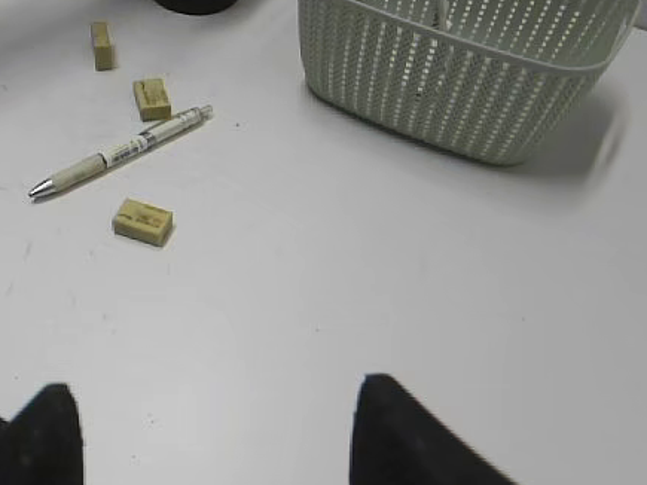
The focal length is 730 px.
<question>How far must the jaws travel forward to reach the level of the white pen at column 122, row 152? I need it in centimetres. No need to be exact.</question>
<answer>38</answer>
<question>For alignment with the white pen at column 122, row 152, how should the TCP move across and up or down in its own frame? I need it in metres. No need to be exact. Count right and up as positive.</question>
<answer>-0.06, -0.05</answer>
